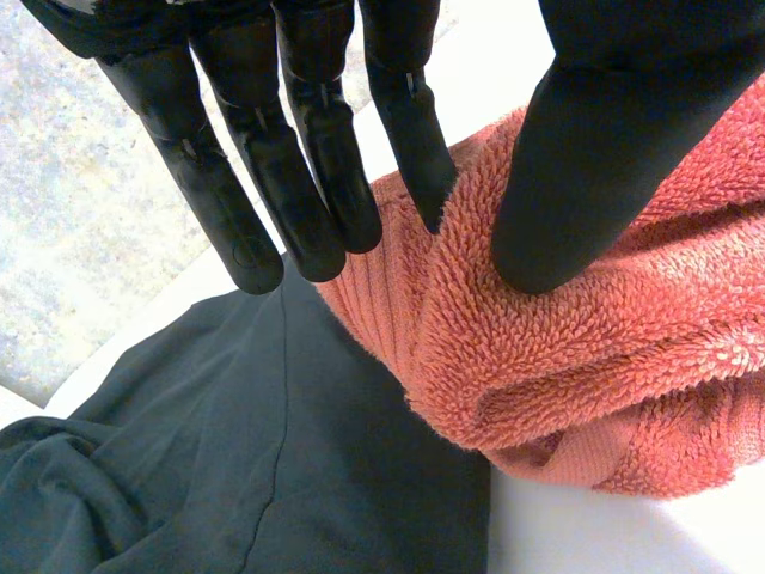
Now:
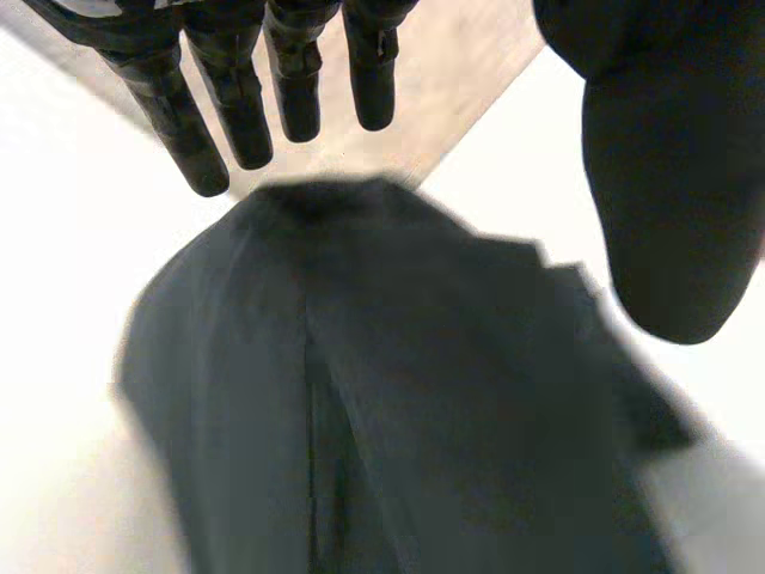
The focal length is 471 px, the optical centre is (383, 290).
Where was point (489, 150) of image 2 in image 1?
[206, 279]
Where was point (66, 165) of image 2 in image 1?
out of view
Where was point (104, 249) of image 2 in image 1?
out of view
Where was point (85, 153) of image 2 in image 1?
out of view
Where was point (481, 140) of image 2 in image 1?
[206, 266]
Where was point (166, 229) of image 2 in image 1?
out of view
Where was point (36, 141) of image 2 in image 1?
out of view
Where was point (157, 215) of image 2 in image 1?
out of view
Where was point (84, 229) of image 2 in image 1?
out of view
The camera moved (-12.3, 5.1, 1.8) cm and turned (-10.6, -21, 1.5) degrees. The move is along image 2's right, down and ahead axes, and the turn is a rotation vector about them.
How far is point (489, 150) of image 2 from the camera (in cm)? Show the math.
Same point in image 1: (206, 279)
Lens distortion: small
Corrected for the turn = (206, 279) rotated by (10.6, 21, -1.5) degrees = (384, 195)
Parallax in x = 384 - 489 = -105 px
Pixels from centre = 384 - 383 = 1 px
Depth = (focal length · move right - pixels from centre · move ahead) / parallax = (471 · (-12.3) - 1 · 1.8) / (-105) = (-5793.3 - 1.8) / (-105) = -5795.1 / (-105) = 55.2 cm
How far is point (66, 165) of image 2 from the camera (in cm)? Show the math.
Same point in image 1: out of view, so can't triangulate
Depth ≈ 50.1 cm
